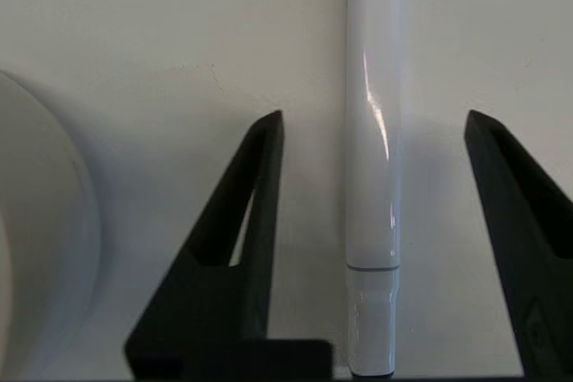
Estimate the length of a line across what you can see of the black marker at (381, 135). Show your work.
Actual size ≈ 1.8 cm
Edge pixels: (346, 135), (402, 135)
Size in the image = 402 − 346 = 56 px
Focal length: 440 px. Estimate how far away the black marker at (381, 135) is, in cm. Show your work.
Depth = focal length × actual size ÷ size in the image = 440 × 1.8 ÷ 56 = 14.1 cm
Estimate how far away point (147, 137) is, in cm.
13.8
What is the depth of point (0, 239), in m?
0.08
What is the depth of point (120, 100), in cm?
13.8
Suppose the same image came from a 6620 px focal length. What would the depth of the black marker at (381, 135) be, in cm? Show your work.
Depth = focal length × actual size ÷ size in the image = 6620 × 1.8 ÷ 56 = 212.8 cm
